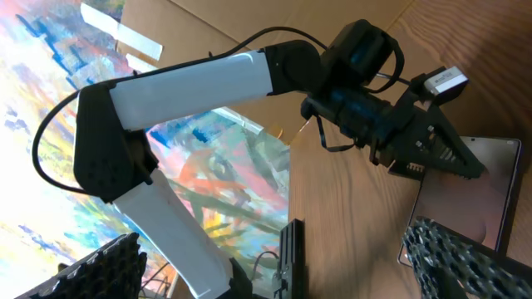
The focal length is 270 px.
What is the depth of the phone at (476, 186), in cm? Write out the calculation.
Physical size: about 9.8 cm
Opposite edges: (425, 171), (511, 197)
Size in pixels = sqrt((511 - 425)^2 + (197 - 171)^2) = 90 px
Depth = focal length * physical size / size in pixels = 270 * 9.8 / 90 = 29.4 cm
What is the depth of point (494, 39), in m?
0.365
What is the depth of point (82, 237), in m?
1.467
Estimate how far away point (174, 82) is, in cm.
30.1
